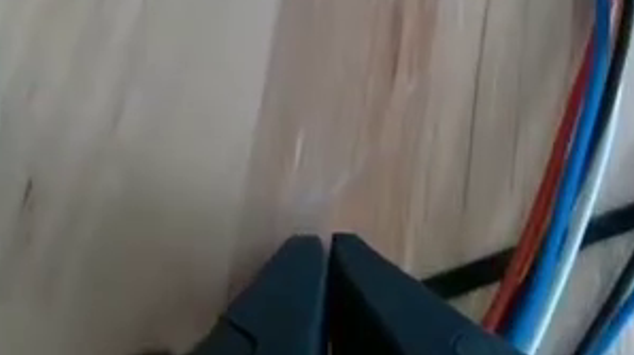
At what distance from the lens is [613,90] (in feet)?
0.430

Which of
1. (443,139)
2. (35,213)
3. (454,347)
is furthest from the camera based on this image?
(443,139)

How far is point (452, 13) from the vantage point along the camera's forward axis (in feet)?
0.403

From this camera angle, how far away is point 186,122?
0.106 m

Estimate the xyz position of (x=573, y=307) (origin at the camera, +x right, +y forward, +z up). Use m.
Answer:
(0.044, 0.125, -0.022)

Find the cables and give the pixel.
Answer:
[603,83]

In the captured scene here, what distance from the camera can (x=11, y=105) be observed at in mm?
98

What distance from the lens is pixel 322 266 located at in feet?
0.296

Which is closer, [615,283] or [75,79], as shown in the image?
[75,79]

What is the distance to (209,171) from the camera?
0.106 metres

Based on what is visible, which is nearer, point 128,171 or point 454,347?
point 454,347

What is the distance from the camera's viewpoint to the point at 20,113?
0.098m

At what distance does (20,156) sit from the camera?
97 millimetres

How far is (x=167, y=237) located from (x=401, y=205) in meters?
0.039

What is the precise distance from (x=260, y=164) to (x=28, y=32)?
0.041 m

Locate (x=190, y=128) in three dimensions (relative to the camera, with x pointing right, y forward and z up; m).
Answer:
(-0.020, 0.106, 0.008)

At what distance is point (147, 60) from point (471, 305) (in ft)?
0.217

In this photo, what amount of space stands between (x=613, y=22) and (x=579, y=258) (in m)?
0.045
